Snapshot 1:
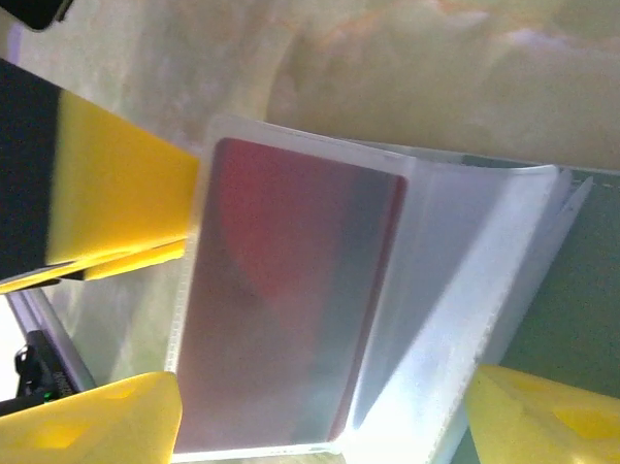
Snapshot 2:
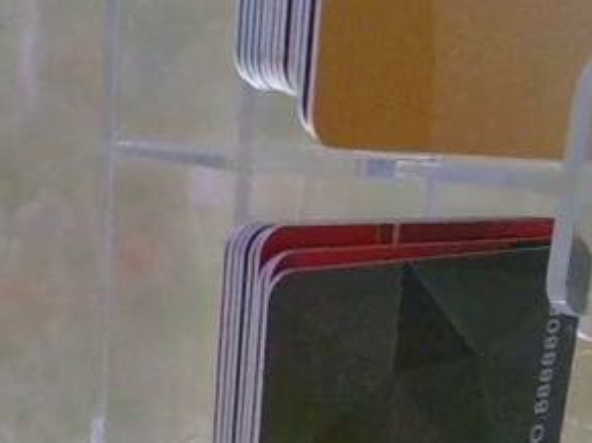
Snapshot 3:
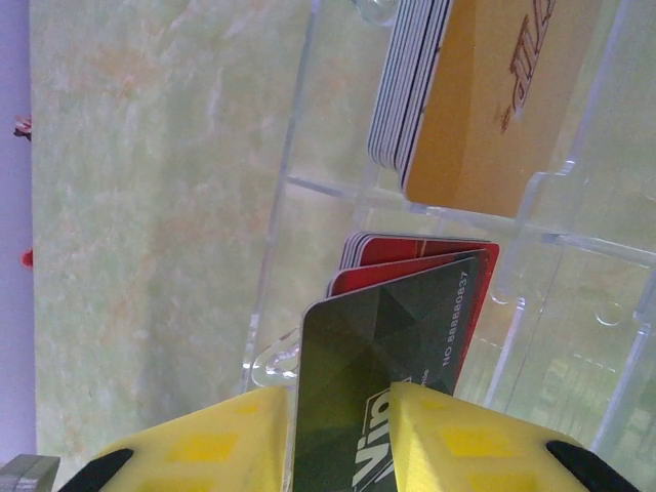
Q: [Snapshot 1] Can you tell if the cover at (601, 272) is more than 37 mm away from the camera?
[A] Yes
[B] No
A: A
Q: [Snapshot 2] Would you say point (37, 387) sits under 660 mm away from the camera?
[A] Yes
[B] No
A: A
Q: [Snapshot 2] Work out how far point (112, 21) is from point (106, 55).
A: 11 mm.
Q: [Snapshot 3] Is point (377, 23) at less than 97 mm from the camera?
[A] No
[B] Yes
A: A
